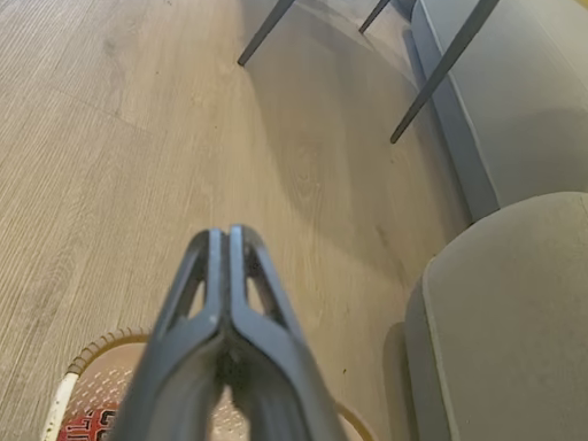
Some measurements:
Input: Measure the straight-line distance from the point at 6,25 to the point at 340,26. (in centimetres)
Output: 93.0 cm
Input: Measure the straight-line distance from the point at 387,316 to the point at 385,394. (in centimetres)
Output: 13.1 cm
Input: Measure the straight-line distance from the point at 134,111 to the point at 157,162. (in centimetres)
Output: 10.0 cm
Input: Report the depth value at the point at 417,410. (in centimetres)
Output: 72.7 cm
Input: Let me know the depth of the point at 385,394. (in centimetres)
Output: 78.5 cm
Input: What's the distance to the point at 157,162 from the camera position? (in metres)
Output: 0.789 m
